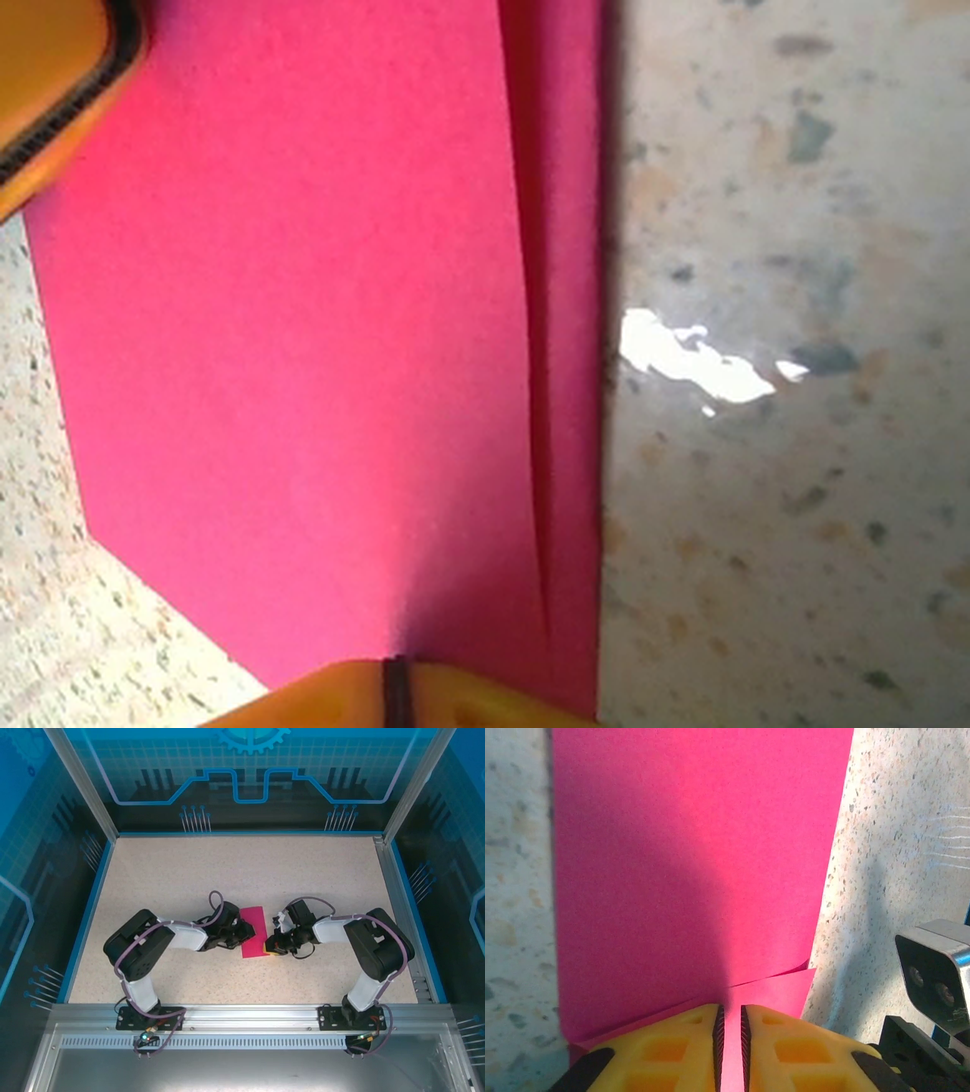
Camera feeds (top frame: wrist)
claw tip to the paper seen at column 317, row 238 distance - 0.05 metres
